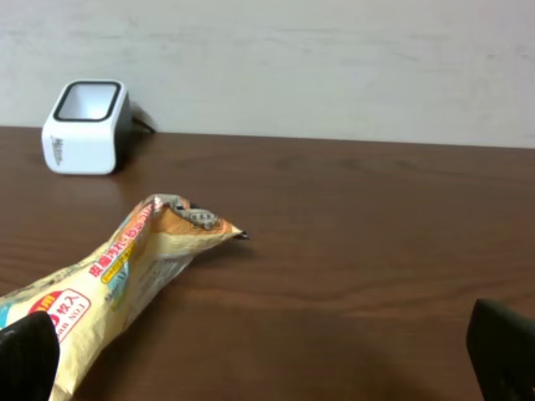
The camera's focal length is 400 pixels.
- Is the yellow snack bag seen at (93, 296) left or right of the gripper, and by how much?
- The lateral move that lines the hand up with the yellow snack bag is 9.4cm left.
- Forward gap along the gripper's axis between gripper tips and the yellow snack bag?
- The axial distance from the jaws to the yellow snack bag is 11.6cm.
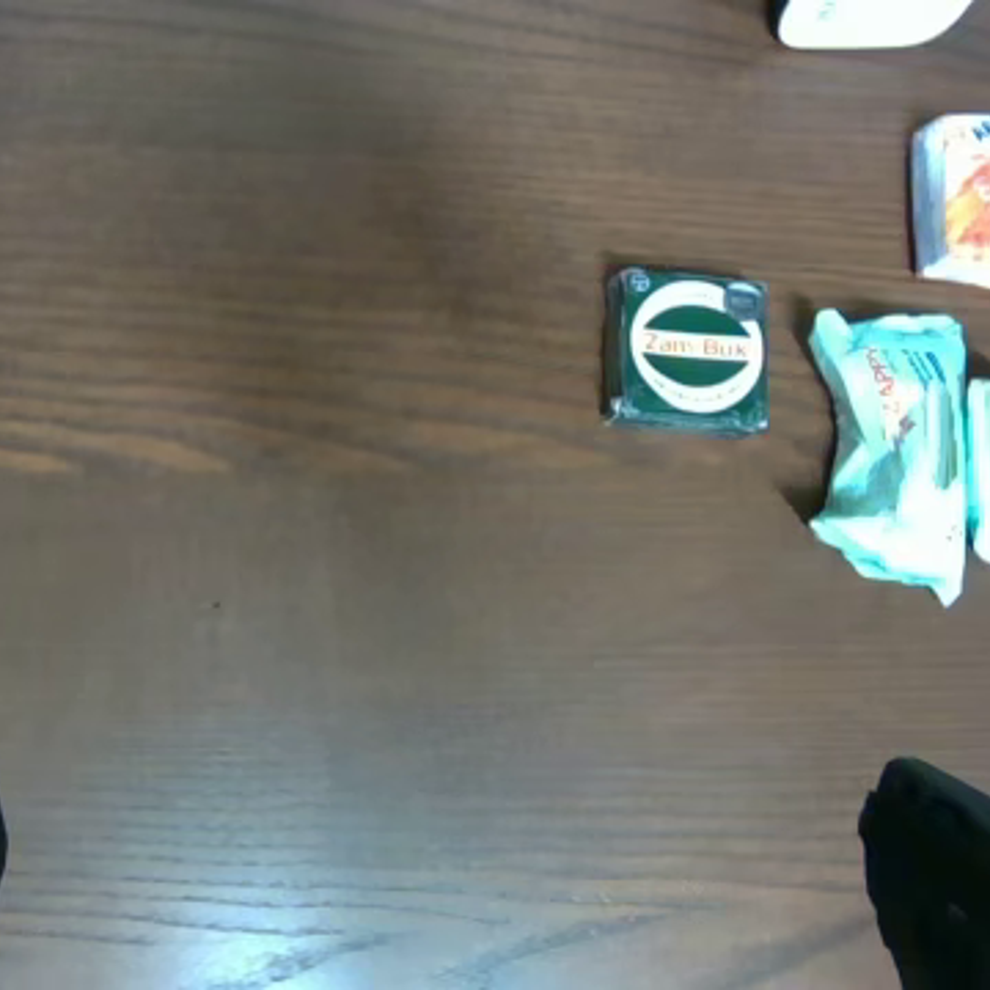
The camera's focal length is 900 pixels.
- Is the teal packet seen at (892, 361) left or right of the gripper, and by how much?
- The lateral move that lines the hand up with the teal packet seen at (892, 361) is 19.4cm right.
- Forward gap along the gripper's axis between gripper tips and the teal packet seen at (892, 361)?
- The axial distance from the jaws to the teal packet seen at (892, 361) is 28.6cm.
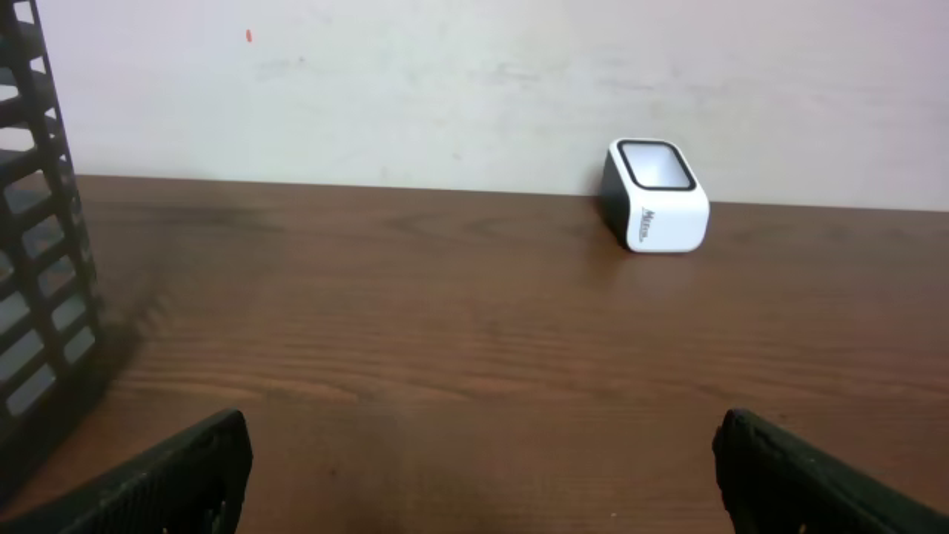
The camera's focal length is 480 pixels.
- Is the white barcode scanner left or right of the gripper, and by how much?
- The lateral move that lines the hand up with the white barcode scanner is 17.6cm right.
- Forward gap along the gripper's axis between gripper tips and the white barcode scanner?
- The axial distance from the jaws to the white barcode scanner is 39.1cm.
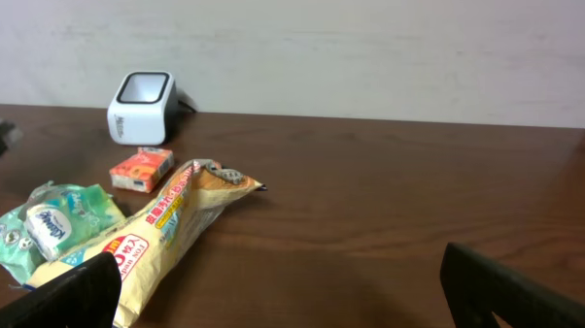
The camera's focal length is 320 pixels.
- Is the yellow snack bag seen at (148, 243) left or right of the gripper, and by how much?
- The lateral move that lines the hand up with the yellow snack bag is 9.4cm left.
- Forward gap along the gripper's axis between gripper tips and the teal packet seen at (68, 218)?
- The axial distance from the jaws to the teal packet seen at (68, 218) is 16.5cm.
